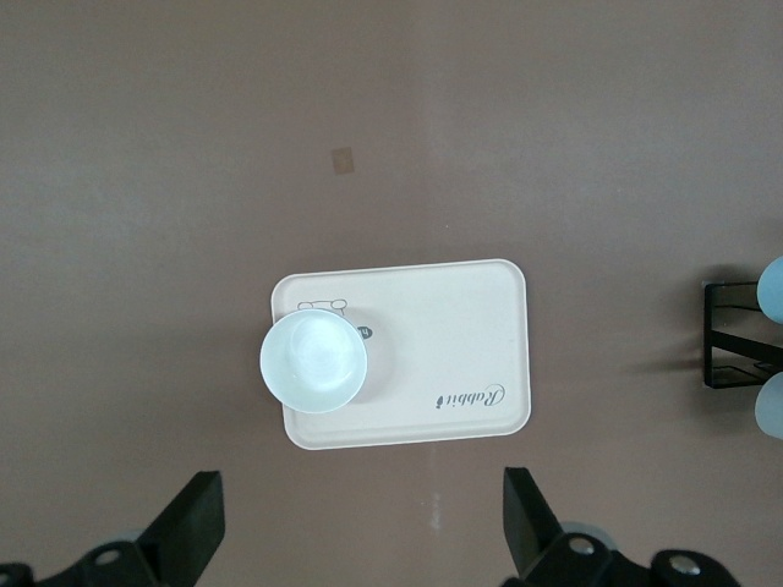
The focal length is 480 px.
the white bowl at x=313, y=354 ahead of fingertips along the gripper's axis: 40.1 centimetres
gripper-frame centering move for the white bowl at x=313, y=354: 8.8 centimetres left and 3.9 centimetres down
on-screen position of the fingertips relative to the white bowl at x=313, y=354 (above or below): below
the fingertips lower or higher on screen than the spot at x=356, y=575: higher
